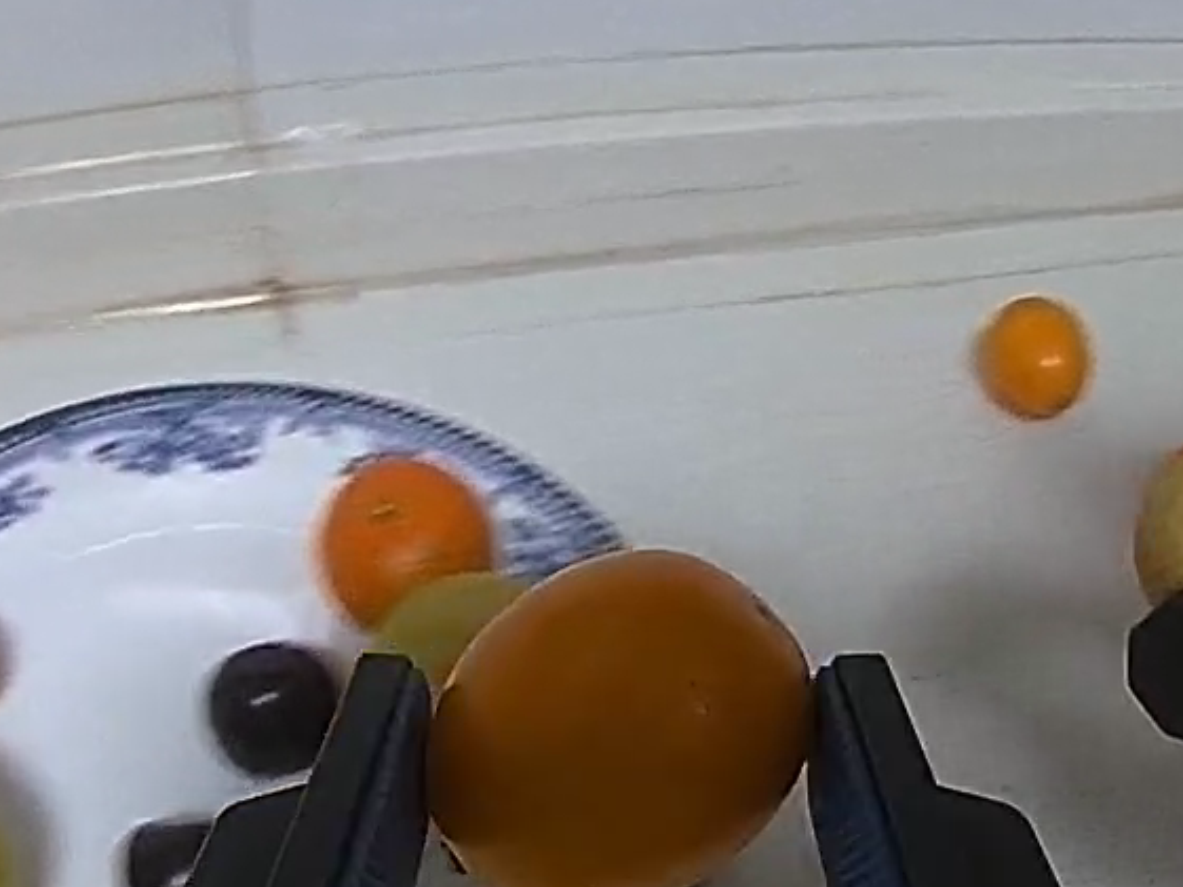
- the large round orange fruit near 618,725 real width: 3.7cm
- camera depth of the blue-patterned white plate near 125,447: 31.8cm
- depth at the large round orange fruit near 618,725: 10.9cm
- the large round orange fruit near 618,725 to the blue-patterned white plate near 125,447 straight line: 24.5cm
